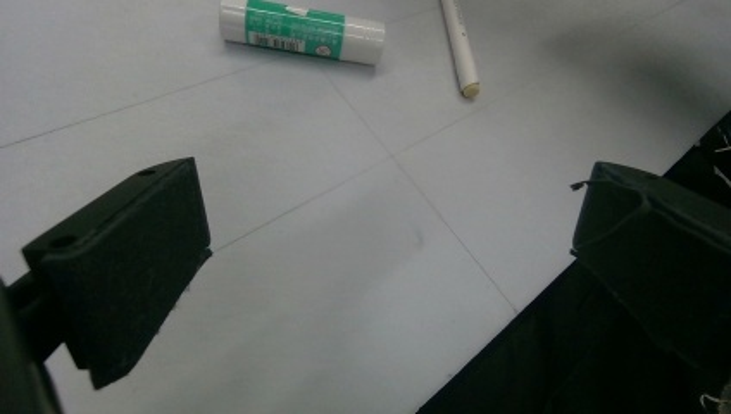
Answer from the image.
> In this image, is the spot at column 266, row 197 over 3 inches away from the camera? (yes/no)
Yes.
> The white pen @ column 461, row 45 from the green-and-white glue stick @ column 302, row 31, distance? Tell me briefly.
Somewhere around 4.5 inches.
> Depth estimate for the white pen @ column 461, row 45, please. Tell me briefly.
10.3 inches or so.
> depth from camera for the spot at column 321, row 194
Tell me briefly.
Maybe 7.5 inches.
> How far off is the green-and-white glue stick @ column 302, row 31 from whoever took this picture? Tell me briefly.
8.5 inches.
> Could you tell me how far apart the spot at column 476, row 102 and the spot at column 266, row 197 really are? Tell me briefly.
Around 6.0 inches, point to point.
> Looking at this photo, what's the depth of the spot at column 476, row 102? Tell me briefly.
9.8 inches, roughly.
